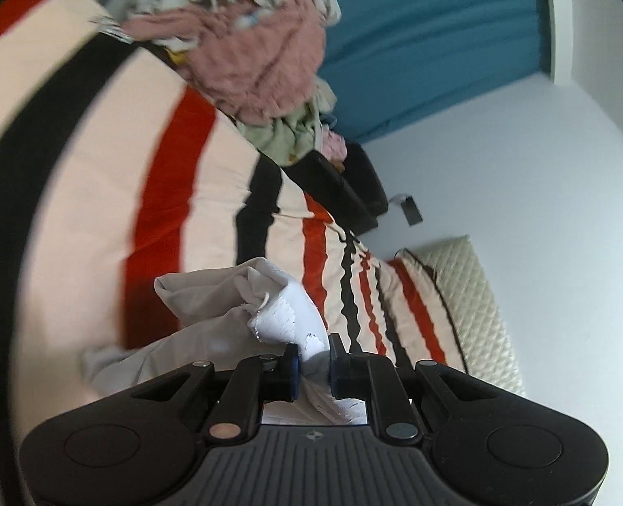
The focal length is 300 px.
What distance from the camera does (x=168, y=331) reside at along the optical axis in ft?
0.894

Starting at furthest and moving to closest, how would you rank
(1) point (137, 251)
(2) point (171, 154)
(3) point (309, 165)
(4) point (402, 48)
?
(4) point (402, 48) → (3) point (309, 165) → (2) point (171, 154) → (1) point (137, 251)

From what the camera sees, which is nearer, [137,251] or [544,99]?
[137,251]

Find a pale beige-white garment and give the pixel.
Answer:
(215,308)

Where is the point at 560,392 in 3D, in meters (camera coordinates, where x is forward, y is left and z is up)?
(0.955, -1.186, -0.640)

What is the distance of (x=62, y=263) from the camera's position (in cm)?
17.7

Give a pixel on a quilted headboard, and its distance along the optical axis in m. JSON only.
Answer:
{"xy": [470, 296], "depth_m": 1.254}

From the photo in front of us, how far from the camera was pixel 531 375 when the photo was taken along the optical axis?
1071 millimetres

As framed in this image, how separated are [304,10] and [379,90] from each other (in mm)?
973

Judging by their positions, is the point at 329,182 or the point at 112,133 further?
the point at 329,182

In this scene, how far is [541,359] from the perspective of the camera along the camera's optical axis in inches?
42.15

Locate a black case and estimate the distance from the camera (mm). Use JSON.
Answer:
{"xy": [336, 187], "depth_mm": 1308}

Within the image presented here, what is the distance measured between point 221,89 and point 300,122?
472 millimetres

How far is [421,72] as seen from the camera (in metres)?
1.527

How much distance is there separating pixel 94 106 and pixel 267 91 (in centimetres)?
82.2

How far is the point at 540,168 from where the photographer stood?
52.16 inches

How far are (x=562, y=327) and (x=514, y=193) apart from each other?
0.764 m

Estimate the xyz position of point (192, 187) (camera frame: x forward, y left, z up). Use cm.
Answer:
(39.1, 16.5, 9.2)

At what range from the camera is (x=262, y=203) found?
0.551 metres

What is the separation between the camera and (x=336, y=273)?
2.444ft
